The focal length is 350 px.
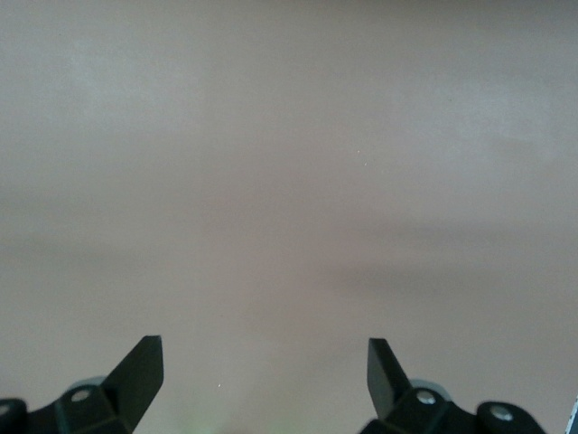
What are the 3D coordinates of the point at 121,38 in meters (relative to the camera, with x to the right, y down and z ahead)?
(-0.253, -0.268, 0.516)

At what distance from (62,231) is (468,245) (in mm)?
688

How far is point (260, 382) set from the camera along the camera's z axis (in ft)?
2.131

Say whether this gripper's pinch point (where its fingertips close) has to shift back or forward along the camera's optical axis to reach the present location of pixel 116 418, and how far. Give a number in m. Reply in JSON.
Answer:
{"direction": "back", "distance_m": 0.067}

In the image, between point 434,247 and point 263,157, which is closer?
point 263,157

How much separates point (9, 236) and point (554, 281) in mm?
948

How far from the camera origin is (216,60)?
52.7 centimetres

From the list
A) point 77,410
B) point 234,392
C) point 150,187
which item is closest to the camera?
point 77,410

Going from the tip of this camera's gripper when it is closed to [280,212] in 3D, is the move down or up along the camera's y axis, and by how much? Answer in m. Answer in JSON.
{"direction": "up", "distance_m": 0.070}

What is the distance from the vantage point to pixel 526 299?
630 mm

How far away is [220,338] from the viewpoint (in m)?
0.627

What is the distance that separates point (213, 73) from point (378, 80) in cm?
25.5

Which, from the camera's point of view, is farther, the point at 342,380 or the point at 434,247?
the point at 342,380

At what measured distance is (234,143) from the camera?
55.5 centimetres

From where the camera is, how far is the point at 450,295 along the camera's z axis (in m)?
0.623

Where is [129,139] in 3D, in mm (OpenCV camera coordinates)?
(-255, -124, 548)

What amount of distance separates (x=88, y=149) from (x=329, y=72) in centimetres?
39.7

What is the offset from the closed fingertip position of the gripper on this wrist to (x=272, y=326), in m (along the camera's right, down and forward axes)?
(-0.023, 0.134, 0.462)

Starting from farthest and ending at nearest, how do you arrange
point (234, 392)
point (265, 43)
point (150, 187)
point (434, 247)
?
point (234, 392)
point (434, 247)
point (150, 187)
point (265, 43)

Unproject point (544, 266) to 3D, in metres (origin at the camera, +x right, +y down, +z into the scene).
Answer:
(0.451, 0.085, 0.618)

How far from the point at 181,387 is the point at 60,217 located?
36.9cm

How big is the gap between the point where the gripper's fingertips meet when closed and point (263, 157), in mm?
429

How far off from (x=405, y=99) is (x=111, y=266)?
0.558 metres

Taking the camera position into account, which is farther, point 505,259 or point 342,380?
point 342,380

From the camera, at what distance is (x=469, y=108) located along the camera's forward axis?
0.556m

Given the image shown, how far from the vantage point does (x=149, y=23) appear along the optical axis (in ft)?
1.683

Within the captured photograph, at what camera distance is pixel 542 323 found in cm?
64.1
